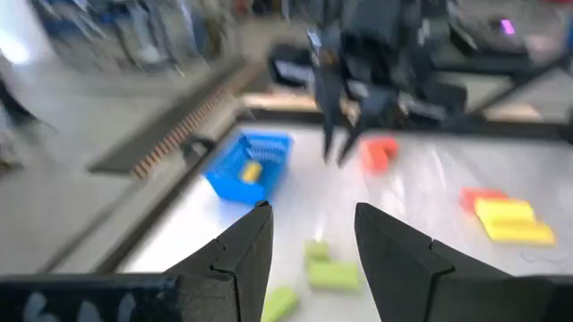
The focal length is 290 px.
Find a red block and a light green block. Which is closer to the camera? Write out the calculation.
Red block: pixel (470, 193), depth: about 46.1 cm
Light green block: pixel (317, 251), depth: about 38.7 cm
Depths: 38.7 < 46.1
Closer to the camera: light green block
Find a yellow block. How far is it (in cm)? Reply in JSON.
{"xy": [506, 232], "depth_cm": 39.4}
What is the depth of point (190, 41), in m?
4.112
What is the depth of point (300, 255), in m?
0.401
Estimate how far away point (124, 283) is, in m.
0.035
